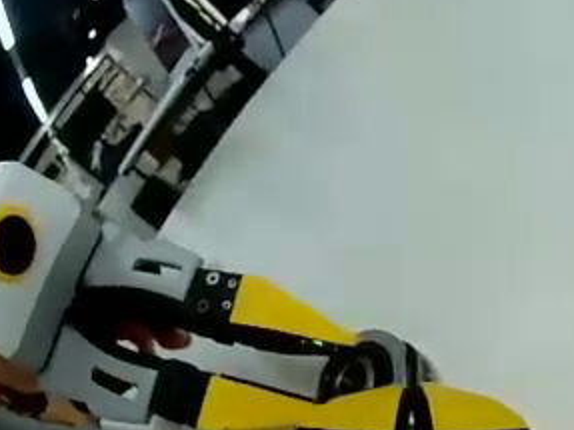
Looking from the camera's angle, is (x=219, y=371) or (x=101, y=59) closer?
(x=219, y=371)

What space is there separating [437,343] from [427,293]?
0.080 ft

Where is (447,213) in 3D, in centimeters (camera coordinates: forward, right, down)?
(17.8, 7.0, 0.0)

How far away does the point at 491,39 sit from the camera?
234mm

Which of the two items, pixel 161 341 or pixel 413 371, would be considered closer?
pixel 413 371

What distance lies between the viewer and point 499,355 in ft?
0.392

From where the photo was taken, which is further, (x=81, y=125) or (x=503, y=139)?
(x=81, y=125)

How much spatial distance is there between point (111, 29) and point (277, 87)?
5.240 meters

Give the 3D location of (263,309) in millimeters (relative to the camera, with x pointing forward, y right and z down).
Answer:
(153, -10, 34)

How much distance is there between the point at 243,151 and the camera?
524mm

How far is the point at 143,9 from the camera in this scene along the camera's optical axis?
0.752m

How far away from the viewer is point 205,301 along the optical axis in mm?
161

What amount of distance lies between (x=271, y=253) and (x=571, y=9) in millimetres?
251

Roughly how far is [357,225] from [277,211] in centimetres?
10.7

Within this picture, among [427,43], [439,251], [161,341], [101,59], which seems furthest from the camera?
[101,59]

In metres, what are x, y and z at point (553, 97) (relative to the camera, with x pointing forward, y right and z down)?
(0.162, 0.121, -0.055)

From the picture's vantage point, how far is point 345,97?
1.198 feet

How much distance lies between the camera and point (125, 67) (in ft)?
15.872

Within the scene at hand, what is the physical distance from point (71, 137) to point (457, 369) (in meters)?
3.738

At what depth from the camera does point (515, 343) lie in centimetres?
11.7

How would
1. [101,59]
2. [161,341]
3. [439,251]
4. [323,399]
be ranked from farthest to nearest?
[101,59], [161,341], [439,251], [323,399]

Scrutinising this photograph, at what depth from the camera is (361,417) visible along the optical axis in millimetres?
88

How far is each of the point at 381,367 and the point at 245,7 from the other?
2.717 metres
